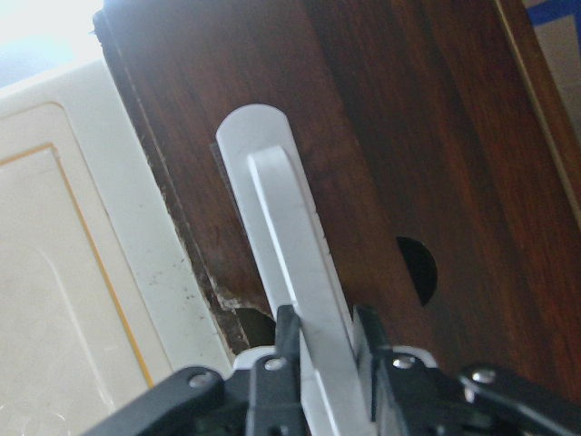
i need the depth for the spot at (x=507, y=173)
Roughly is fine. Write numbers in words.
twenty-two centimetres
Which is closest to the camera between the spot at (x=11, y=126) and the spot at (x=264, y=124)?
the spot at (x=264, y=124)
does the spot at (x=326, y=20) exceed 16 centimetres in distance from the camera
Answer yes or no.
yes
Estimate the distance from the camera to the spot at (x=24, y=141). Roughly is fine. Write numbers in words.
twenty centimetres
Tell which is farther away: the spot at (x=247, y=67) or the spot at (x=231, y=417).
the spot at (x=247, y=67)
How much is the distance from the spot at (x=247, y=67) to the spot at (x=24, y=141)? Roughly is fine. Write numbers in words.
twelve centimetres
